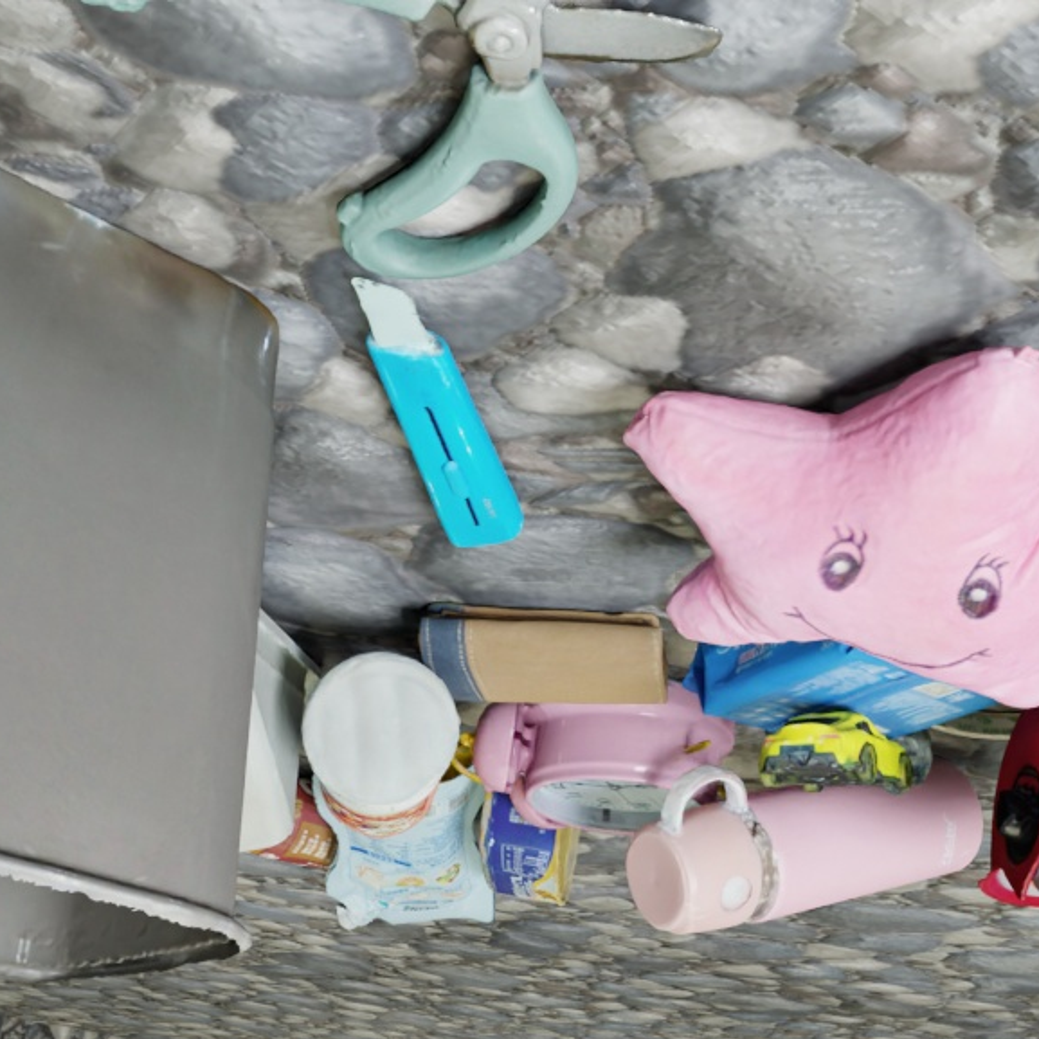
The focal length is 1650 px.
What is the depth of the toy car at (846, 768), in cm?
84.1
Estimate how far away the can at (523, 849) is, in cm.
102.0
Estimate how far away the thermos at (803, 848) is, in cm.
85.7
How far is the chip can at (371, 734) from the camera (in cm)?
85.5
